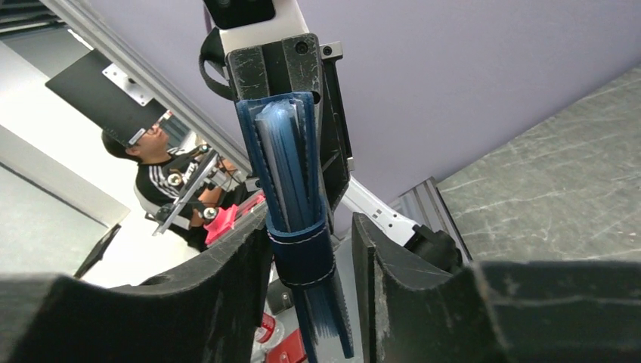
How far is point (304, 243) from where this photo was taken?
0.108 meters

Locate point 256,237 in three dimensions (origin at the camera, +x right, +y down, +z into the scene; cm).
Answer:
(-2.7, 2.2, 12.5)

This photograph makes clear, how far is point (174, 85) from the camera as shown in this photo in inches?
26.10

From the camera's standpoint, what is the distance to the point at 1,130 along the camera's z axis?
2383 millimetres

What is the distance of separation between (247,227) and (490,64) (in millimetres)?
680

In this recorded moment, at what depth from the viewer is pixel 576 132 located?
2.041 ft

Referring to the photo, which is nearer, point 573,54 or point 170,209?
point 573,54

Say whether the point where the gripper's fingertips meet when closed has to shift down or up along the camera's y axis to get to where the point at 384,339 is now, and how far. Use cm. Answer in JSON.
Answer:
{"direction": "down", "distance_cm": 2.3}

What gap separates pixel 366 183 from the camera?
804 millimetres

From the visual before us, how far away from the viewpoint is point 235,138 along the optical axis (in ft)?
2.388

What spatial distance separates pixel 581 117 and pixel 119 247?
2896 mm

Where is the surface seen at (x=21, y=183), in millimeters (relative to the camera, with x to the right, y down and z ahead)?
(-2373, 27, 2525)

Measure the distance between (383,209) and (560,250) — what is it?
0.911 ft

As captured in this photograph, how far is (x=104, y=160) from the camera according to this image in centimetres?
287.3

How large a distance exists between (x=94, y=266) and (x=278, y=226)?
2935mm

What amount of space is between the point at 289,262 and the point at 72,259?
312.9 cm

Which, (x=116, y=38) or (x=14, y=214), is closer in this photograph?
(x=116, y=38)

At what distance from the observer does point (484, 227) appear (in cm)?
62.1

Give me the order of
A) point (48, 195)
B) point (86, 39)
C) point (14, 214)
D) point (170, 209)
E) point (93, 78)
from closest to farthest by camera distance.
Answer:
1. point (86, 39)
2. point (93, 78)
3. point (170, 209)
4. point (14, 214)
5. point (48, 195)

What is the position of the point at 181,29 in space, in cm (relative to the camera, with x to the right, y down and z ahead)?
(-27.0, -28.0, 60.5)

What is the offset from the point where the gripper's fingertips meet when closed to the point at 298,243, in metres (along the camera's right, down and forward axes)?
(-0.003, 0.002, -0.042)

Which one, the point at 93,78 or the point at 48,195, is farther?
the point at 48,195

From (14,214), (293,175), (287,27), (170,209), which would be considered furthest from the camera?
(14,214)

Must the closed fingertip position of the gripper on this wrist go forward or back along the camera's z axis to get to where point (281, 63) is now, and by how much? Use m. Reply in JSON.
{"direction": "forward", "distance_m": 0.046}

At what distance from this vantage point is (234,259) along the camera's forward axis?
96 mm

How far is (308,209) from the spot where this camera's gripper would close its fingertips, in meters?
0.042

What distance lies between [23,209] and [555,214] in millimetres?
3259
